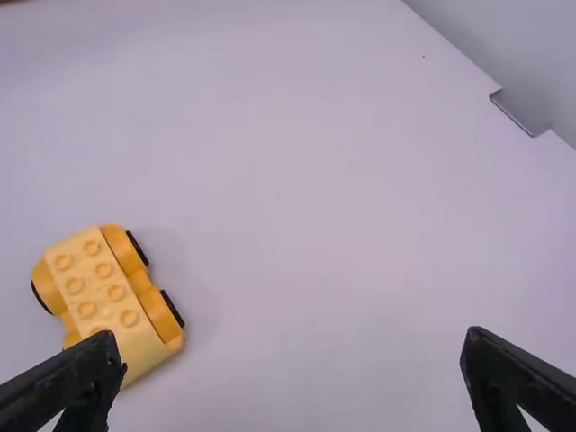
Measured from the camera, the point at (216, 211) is 26.5cm away.
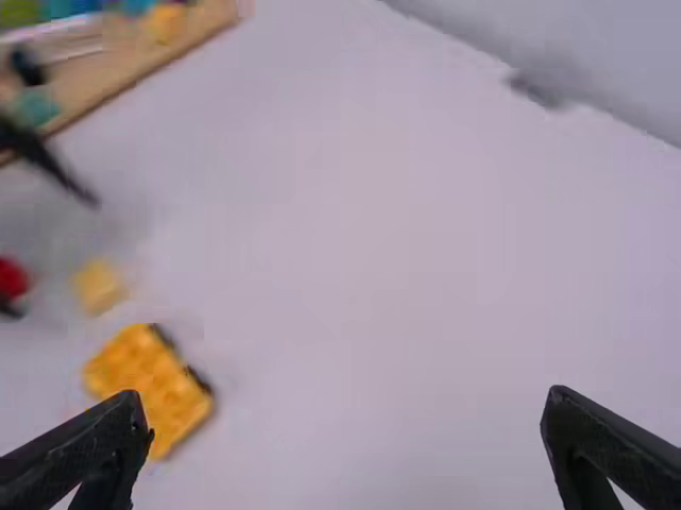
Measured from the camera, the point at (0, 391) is 32.6cm away.
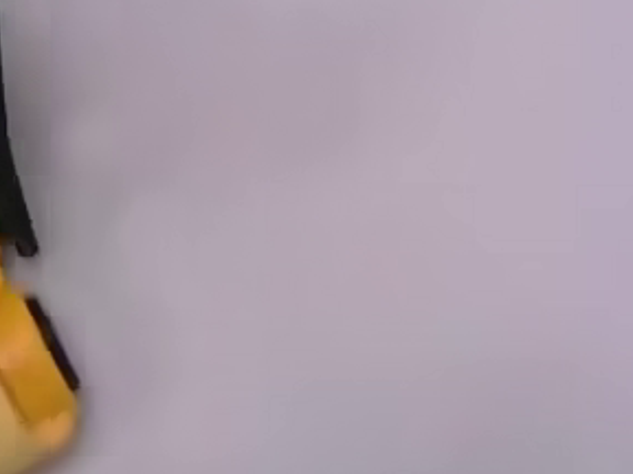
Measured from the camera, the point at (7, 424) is 18.3cm away.
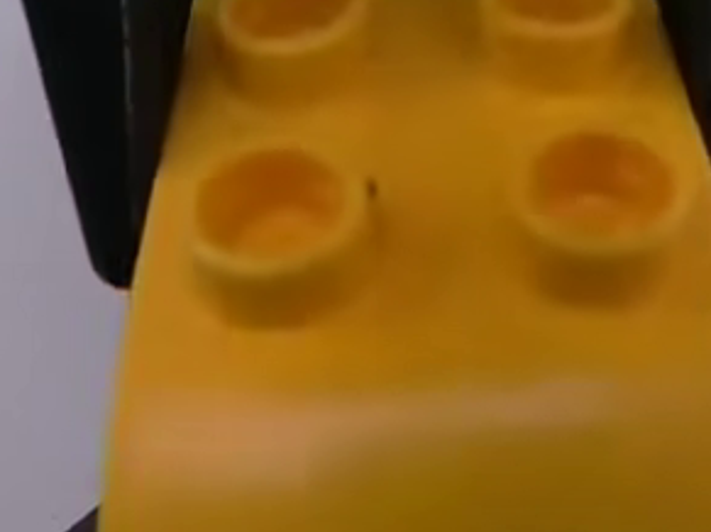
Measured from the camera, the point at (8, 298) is 13.2cm away.
